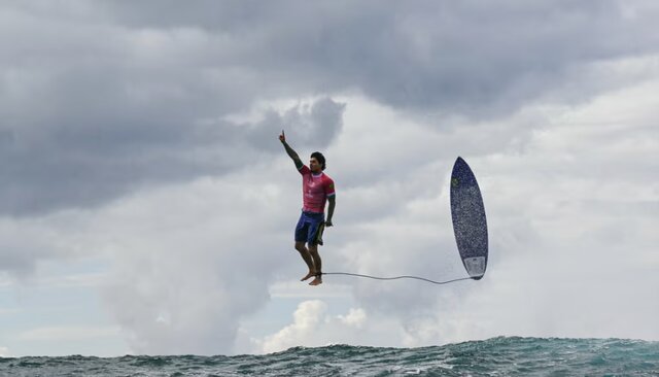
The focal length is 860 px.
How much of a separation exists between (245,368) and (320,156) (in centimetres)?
623

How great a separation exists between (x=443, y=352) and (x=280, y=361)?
4.60 meters

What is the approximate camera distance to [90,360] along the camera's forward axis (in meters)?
26.2

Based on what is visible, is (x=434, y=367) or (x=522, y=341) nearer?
(x=434, y=367)

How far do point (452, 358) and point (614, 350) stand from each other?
443 cm

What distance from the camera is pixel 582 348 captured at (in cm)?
2391

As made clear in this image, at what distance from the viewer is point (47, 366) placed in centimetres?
2480

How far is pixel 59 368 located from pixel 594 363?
14.6 meters

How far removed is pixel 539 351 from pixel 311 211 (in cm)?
745

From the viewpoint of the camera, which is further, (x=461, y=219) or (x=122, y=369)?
(x=461, y=219)

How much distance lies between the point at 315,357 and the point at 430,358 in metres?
3.33

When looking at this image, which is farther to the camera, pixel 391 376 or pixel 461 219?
pixel 461 219

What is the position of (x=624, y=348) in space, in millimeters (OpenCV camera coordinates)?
(8037, 4362, 23469)

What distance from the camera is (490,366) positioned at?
21750mm

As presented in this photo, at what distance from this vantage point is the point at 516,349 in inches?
953

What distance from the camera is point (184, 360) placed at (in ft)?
83.8

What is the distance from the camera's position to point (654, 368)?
21.0m

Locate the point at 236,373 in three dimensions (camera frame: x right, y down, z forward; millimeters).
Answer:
(-2427, 4814, 22438)

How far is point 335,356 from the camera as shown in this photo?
24.6 meters

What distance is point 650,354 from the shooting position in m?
22.5

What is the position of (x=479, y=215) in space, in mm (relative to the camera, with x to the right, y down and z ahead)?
(4886, 890, 28094)
